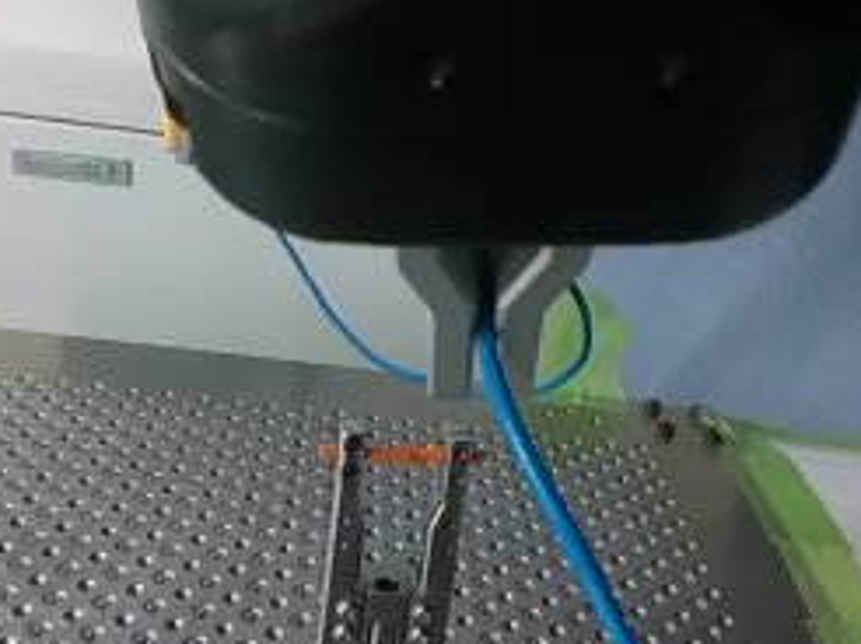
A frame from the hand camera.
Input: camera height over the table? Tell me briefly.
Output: It's 28.4 centimeters up.
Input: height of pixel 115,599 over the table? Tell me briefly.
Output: It's 0.0 centimeters up.
